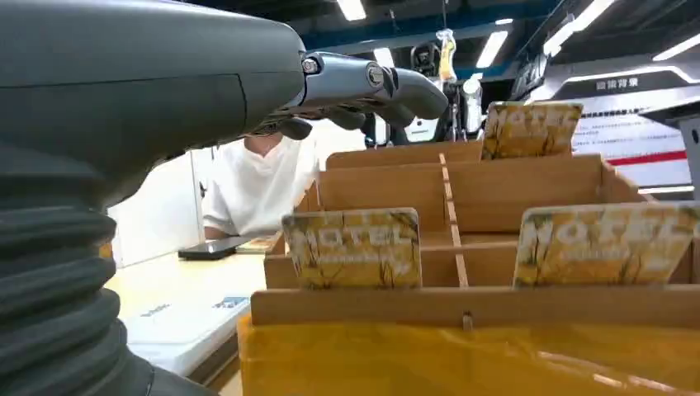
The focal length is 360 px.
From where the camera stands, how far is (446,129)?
6.818 ft

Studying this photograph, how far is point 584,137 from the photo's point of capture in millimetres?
5900
